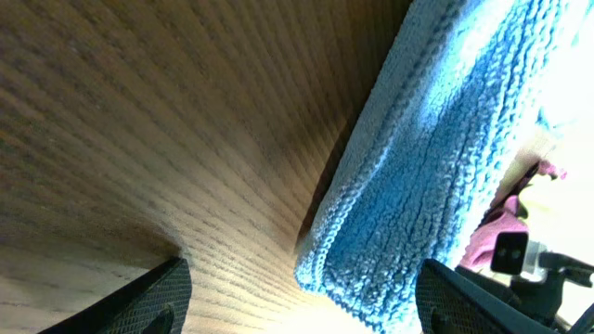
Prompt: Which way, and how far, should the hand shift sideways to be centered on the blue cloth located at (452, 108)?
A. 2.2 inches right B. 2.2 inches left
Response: A.

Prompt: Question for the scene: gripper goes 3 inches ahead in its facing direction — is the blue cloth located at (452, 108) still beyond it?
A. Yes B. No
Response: B.

